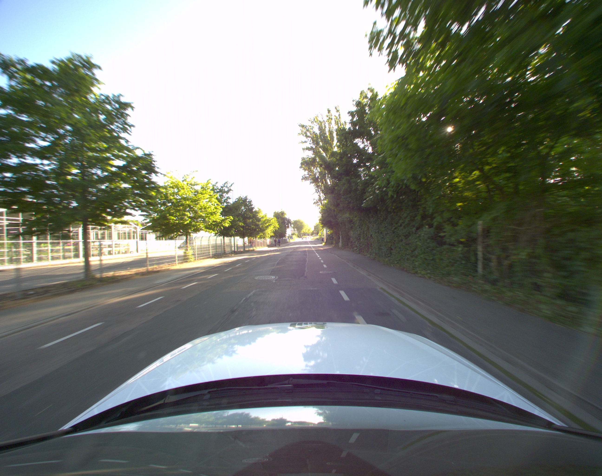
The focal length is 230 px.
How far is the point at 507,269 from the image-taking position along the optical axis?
16.9 feet

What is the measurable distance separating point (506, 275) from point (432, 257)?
2.71m

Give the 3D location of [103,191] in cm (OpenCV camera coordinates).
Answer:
(-789, -172, 879)

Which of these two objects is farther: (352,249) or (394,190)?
(352,249)

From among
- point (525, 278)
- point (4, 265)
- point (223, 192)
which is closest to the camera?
point (525, 278)

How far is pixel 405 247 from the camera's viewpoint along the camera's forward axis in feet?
31.6

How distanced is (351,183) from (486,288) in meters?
7.14

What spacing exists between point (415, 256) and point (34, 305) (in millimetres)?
11685

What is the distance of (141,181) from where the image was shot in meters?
9.17

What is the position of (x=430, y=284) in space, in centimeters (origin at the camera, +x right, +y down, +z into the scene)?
(346, 130, 620)

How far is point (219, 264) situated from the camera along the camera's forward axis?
14.9 meters

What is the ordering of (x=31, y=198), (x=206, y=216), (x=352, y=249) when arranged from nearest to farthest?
(x=31, y=198) → (x=206, y=216) → (x=352, y=249)

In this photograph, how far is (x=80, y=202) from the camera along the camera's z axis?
8.12 metres

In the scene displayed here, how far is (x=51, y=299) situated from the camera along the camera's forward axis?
6.34 meters

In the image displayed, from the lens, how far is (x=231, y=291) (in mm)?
6468

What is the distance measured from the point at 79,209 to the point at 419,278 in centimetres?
1227

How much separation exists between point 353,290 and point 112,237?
104ft

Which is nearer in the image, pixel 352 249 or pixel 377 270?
pixel 377 270

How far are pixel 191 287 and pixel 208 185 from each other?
10.5 metres

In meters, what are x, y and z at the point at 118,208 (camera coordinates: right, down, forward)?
(-7.51, -1.13, 9.06)

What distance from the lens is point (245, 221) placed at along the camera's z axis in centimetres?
2948

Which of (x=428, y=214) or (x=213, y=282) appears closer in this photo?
(x=213, y=282)

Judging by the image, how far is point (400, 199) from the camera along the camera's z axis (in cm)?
941
